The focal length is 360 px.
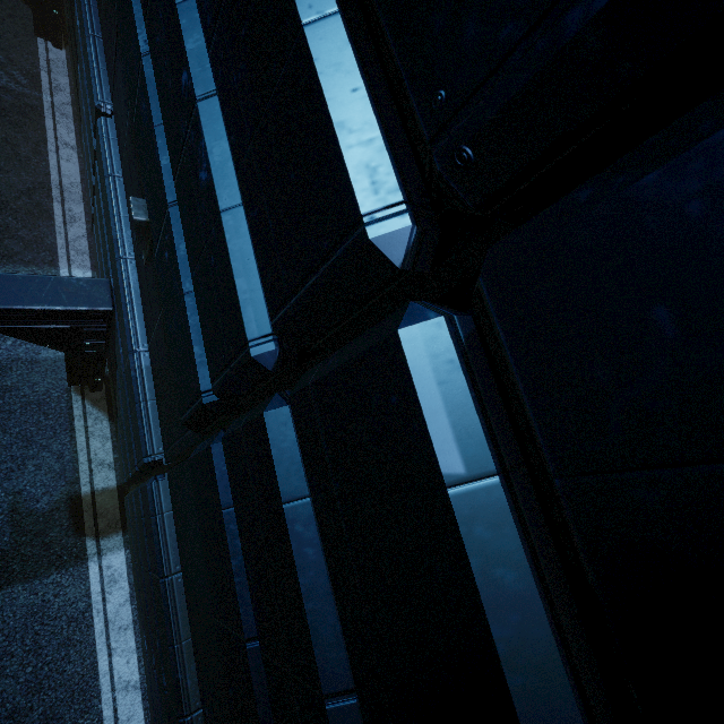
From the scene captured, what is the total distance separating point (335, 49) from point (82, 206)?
13.5 m

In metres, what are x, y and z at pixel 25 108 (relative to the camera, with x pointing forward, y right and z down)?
(11.00, -10.23, -7.72)

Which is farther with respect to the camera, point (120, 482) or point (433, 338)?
point (120, 482)

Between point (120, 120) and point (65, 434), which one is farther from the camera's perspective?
point (65, 434)

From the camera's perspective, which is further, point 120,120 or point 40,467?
point 40,467

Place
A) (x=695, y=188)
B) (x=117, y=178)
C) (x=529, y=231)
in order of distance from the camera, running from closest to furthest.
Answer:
(x=695, y=188)
(x=529, y=231)
(x=117, y=178)

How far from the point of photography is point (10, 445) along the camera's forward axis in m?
8.34

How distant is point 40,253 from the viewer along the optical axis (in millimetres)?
9953

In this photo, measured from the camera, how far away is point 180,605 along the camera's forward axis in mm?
4445

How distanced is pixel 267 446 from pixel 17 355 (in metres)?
10.9

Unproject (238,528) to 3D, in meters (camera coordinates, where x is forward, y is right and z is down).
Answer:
(2.05, -0.70, 0.95)

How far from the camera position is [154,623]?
16.9 feet

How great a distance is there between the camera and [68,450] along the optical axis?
8.91 metres

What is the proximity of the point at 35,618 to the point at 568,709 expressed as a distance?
1115 centimetres

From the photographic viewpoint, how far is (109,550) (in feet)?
28.6

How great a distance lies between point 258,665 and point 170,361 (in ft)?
10.1

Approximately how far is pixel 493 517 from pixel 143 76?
4.18m

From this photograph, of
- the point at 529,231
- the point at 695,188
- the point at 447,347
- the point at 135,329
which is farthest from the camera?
the point at 135,329

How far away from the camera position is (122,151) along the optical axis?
5.52 m

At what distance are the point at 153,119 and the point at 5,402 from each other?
924 cm

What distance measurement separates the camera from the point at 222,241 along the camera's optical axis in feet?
6.26

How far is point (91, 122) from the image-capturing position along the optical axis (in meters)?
6.91

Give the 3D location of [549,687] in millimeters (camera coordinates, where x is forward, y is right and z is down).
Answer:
(765, 396, 687)
